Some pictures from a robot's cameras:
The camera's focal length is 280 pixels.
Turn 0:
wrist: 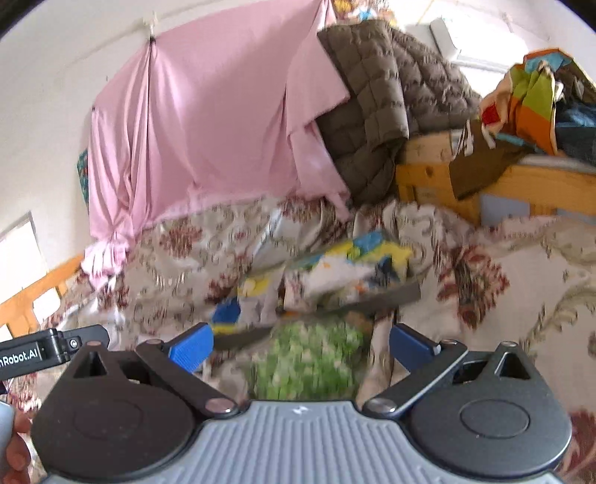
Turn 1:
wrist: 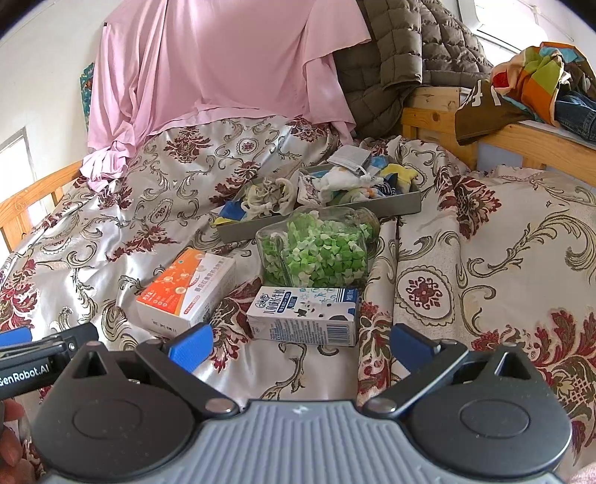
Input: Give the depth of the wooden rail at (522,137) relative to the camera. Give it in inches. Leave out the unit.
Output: 13.4
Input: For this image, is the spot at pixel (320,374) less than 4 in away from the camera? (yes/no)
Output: no
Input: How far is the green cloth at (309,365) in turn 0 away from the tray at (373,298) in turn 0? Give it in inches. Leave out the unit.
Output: 5.2
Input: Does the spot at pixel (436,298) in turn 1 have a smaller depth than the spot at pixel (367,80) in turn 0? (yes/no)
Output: yes
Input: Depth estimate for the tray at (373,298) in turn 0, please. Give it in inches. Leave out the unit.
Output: 14.4
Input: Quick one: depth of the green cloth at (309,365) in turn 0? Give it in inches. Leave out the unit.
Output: 11.3
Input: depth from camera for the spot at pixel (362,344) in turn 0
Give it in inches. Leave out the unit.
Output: 12.3
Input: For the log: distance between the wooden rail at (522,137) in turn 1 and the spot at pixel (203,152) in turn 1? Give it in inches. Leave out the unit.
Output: 30.5
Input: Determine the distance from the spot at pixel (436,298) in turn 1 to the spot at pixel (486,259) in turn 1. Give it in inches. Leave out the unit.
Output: 4.2
